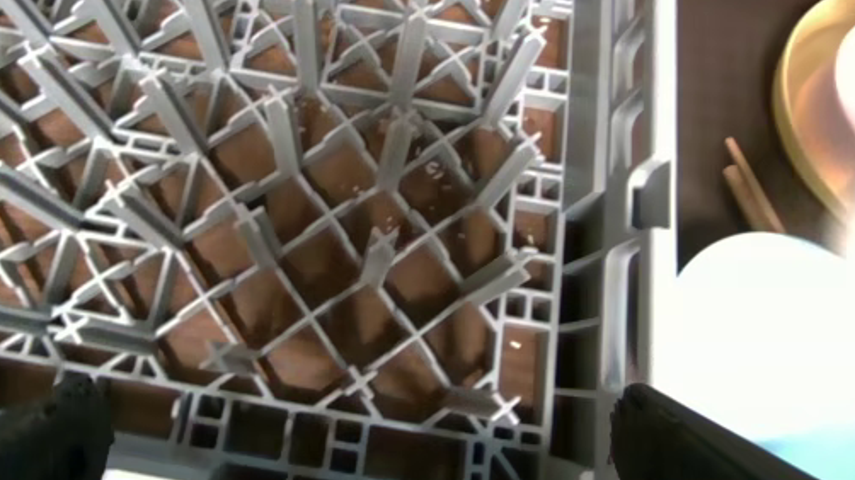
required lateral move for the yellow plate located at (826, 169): right
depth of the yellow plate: 30.9 centimeters
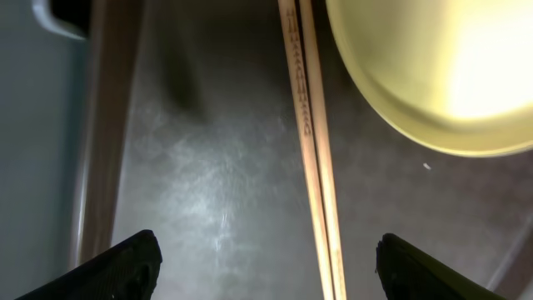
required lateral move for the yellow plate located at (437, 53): right
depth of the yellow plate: 14.3 centimeters
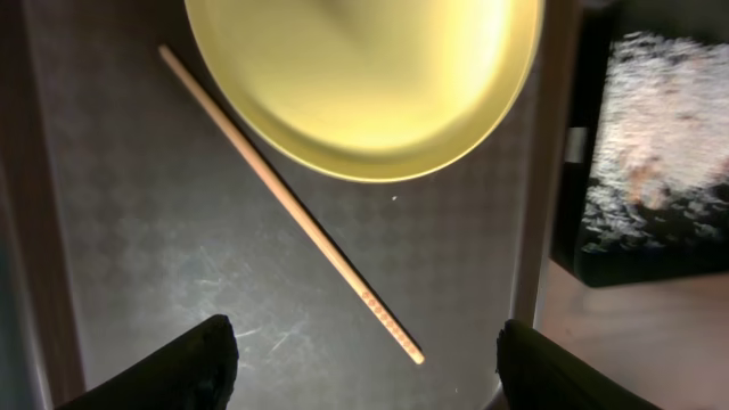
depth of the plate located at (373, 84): 20.8 centimeters
